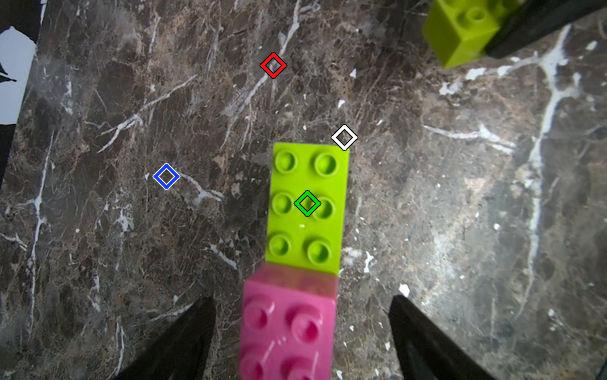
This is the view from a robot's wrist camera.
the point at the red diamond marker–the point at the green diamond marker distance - 187 mm.
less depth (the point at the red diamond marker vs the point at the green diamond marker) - The point at the green diamond marker.
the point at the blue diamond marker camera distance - 254 mm.
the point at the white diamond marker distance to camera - 206 mm.
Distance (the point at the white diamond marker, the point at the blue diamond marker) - 210 mm.
